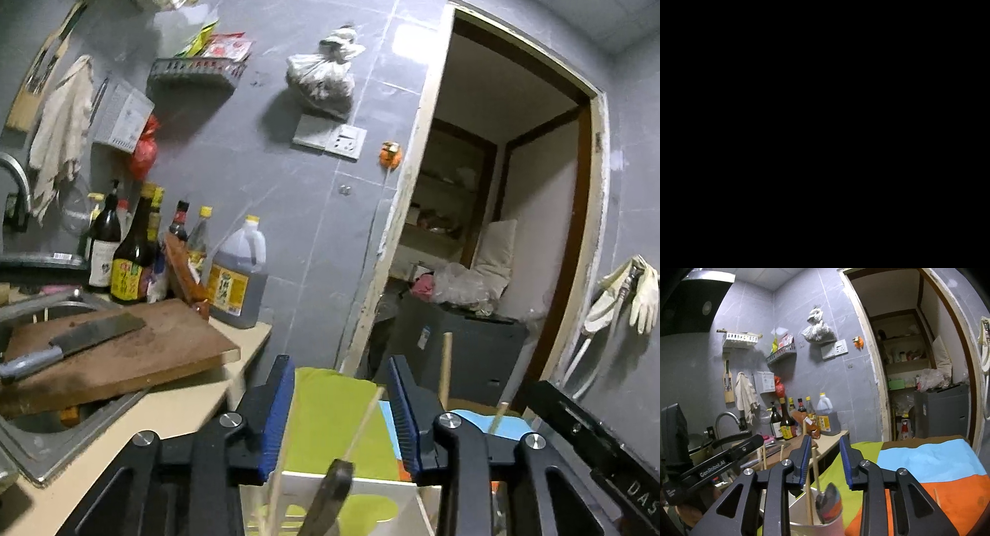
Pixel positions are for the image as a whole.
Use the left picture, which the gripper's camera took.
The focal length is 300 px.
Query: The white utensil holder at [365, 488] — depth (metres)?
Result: Roughly 0.143m.
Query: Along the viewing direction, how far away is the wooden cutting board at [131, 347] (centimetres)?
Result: Roughly 34.8cm.
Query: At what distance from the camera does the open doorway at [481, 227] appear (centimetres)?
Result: Roughly 188.2cm.
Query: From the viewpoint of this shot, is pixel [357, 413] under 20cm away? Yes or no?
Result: No.
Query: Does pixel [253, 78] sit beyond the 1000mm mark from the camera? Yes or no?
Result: No.
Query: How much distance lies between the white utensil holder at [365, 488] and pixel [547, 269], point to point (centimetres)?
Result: Roughly 140.8cm.
